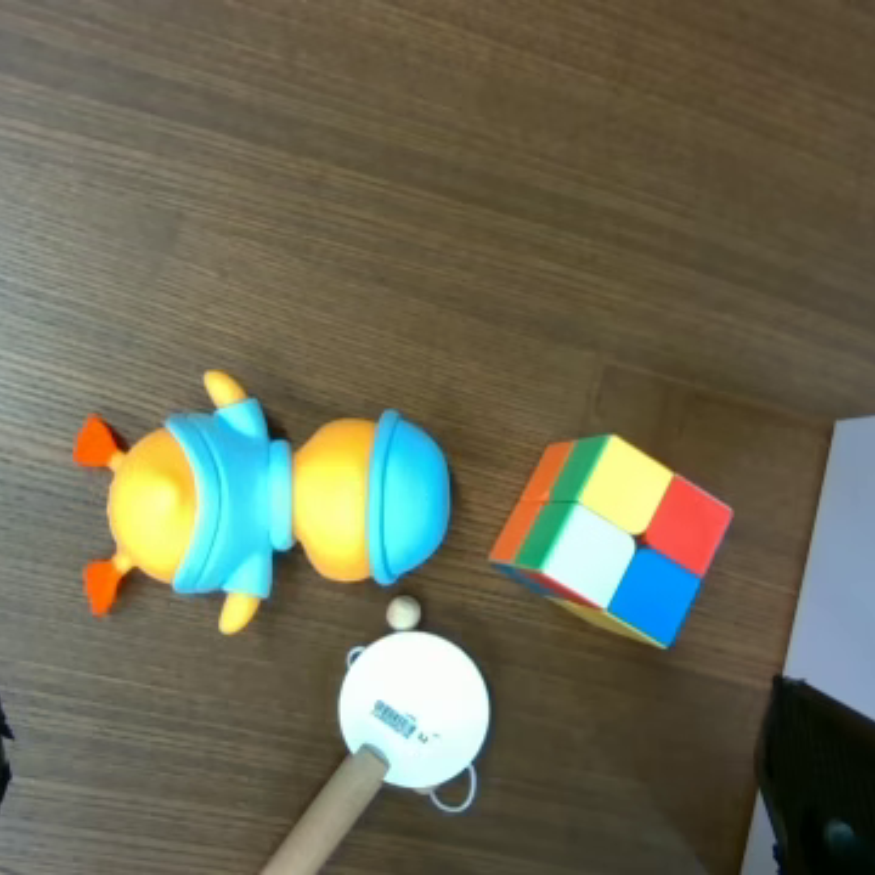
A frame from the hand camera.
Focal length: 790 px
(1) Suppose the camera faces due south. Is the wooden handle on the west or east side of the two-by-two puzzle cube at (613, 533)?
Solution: East.
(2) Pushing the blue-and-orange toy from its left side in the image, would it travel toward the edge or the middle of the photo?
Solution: The middle.
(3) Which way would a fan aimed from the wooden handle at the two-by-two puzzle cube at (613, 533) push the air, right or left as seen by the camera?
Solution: Right.
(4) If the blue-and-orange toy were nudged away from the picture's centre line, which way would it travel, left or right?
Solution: Left.
